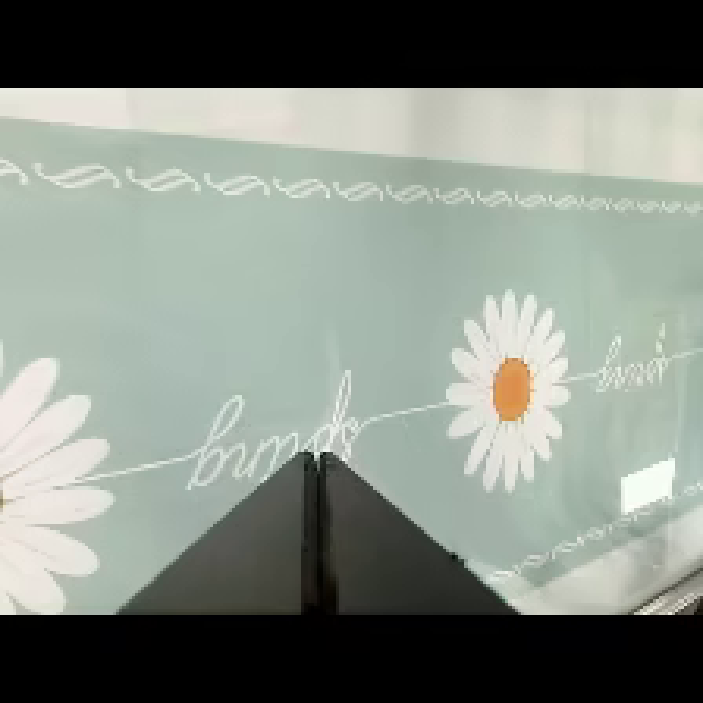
The actual distance between the surface at x=67, y=343 and the surface at x=604, y=145 is close to 14.7 inches.
Looking through the camera, the surface at x=550, y=434 is about 18.7 inches away.
The distance separating the surface at x=51, y=287 and the surface at x=418, y=174 is roughly 7.8 inches.
The camera sees the surface at x=80, y=509 at a depth of 11.2 inches.
The surface at x=550, y=434 and the surface at x=80, y=509 sit about 11.9 inches from each other.
The range from the camera to the surface at x=365, y=444 is 14.8 inches.
The range from the camera to the surface at x=51, y=287 is 10.8 inches.
For the surface at x=67, y=343 versus the surface at x=418, y=174, closer to the camera is the surface at x=67, y=343.
